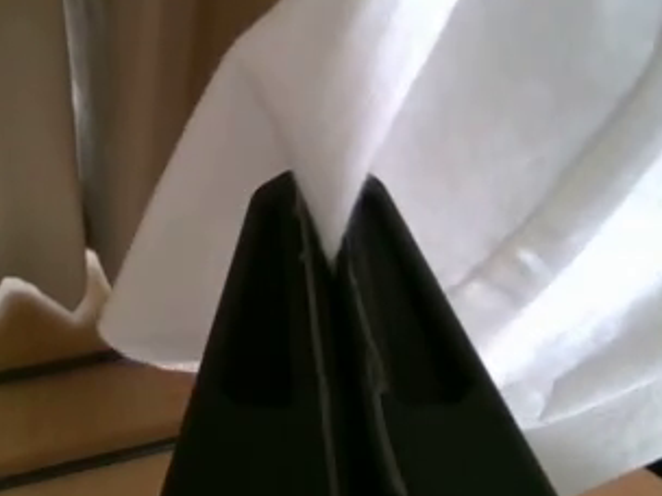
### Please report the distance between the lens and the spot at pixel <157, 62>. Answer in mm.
Roughly 716 millimeters from the viewpoint.

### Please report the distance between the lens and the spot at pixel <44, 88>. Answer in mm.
Roughly 701 millimeters from the viewpoint.

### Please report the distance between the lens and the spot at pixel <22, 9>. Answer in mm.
Roughly 604 millimeters from the viewpoint.

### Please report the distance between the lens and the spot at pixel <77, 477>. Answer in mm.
Roughly 1076 millimeters from the viewpoint.

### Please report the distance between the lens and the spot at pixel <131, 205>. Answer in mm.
Roughly 939 millimeters from the viewpoint.

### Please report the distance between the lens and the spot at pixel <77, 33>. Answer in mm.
Roughly 665 millimeters from the viewpoint.

